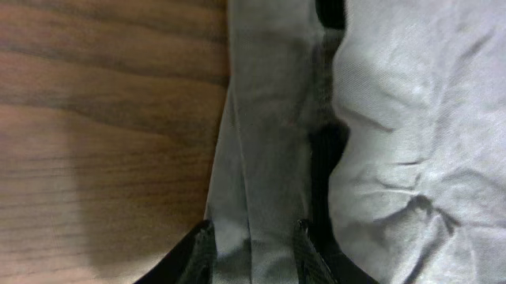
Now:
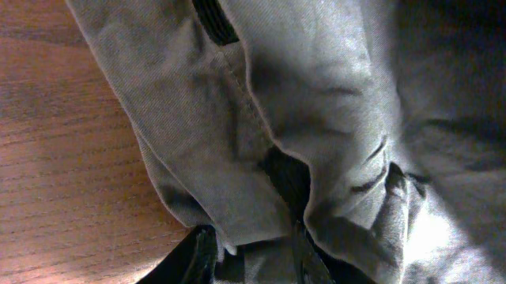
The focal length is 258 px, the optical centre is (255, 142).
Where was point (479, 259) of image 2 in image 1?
out of view
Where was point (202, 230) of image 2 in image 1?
on the gripper
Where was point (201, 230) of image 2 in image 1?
on the gripper
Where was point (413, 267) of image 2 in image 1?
out of view
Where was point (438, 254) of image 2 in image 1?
out of view
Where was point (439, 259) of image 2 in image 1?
out of view
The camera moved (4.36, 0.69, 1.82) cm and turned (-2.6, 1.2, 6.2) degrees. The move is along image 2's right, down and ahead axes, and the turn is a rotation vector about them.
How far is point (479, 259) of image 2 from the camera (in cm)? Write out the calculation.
In image 1: out of view, so can't triangulate
Depth ~ 14.9 cm
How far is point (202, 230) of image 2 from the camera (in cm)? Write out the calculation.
In image 1: it moves with the camera, so can't triangulate
Depth ~ 8.2 cm
